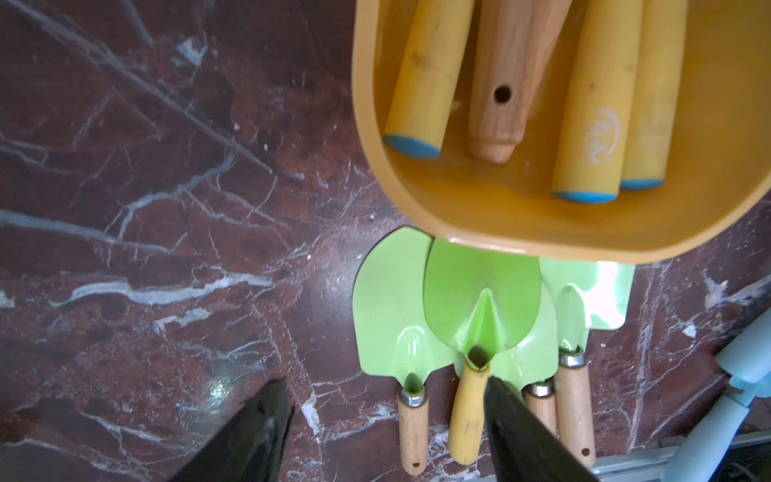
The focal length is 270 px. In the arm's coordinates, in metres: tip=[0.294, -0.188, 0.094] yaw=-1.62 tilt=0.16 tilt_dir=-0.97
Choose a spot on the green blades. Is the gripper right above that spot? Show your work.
Green blades: pixel (392, 300)
Going straight down, the gripper lands at: (367, 274)
Gap right in the image ≈ 0.016 m
Gap up in the image ≈ -0.016 m
Image right, in the arm's axes = (cos(yaw), sin(yaw)) = (cos(-1.62), sin(-1.62)) = (-0.049, -0.999)
Image up, in the arm's axes = (-sin(yaw), cos(yaw)) = (0.999, -0.049)
Move = gap right × image right + gap up × image up = 0.016 × (-0.049, -0.999) + (-0.016) × (0.999, -0.049) = (-0.017, -0.015) m
New position = tip + move = (0.294, -0.188) + (-0.017, -0.015) = (0.277, -0.203) m
Distance to move = √((-0.017)² + (-0.015)²) = 0.023 m
Lined up (within 0.02 m)? 0.023 ≥ 0.02, so no
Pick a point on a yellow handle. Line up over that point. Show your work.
Yellow handle: pixel (466, 417)
Going straight down, the gripper lands at: (367, 274)
Gap right in the image ≈ 0.069 m
Gap up in the image ≈ -0.104 m
Image right, in the arm's axes = (cos(yaw), sin(yaw)) = (cos(-1.62), sin(-1.62)) = (-0.049, -0.999)
Image up, in the arm's axes = (-sin(yaw), cos(yaw)) = (0.999, -0.049)
Move = gap right × image right + gap up × image up = 0.069 × (-0.049, -0.999) + (-0.104) × (0.999, -0.049) = (-0.107, -0.064) m
New position = tip + move = (0.294, -0.188) + (-0.107, -0.064) = (0.187, -0.252) m
Distance to move = √((-0.107)² + (-0.064)²) = 0.125 m
Lined up already (within 0.02 m)? 0.125 ≥ 0.02, so no
